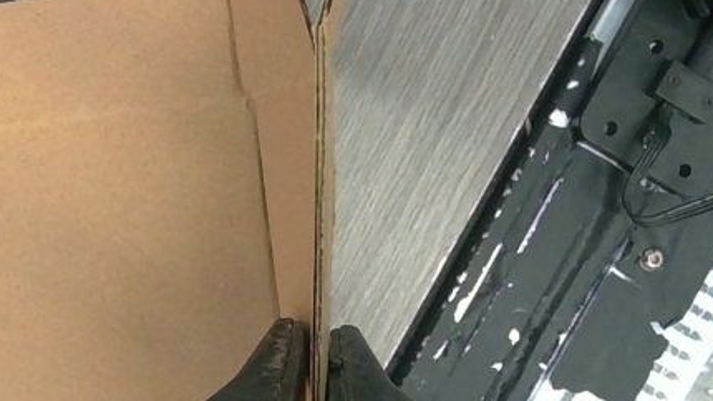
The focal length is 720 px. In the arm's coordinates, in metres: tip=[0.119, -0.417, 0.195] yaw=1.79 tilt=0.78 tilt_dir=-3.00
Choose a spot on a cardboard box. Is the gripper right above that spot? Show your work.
Cardboard box: at (62, 171)
Where the gripper would land: (287, 251)
Error right in the image ≈ -0.054 m
Error up in the image ≈ 0.035 m
Image right, in the arm's axes = (cos(yaw), sin(yaw)) = (cos(1.79), sin(1.79)) = (-0.217, 0.976)
Image up, in the arm's axes = (-sin(yaw), cos(yaw)) = (-0.976, -0.217)
Move = error right × image right + error up × image up = -0.054 × (-0.217, 0.976) + 0.035 × (-0.976, -0.217) = (-0.022, -0.060) m
Goal = tip + move = (0.119, -0.417) + (-0.022, -0.060) = (0.097, -0.477) m
Distance to move = √((-0.022)² + (-0.060)²) = 0.064 m
Lined up (within 0.02 m)? 0.064 ≥ 0.02, so no
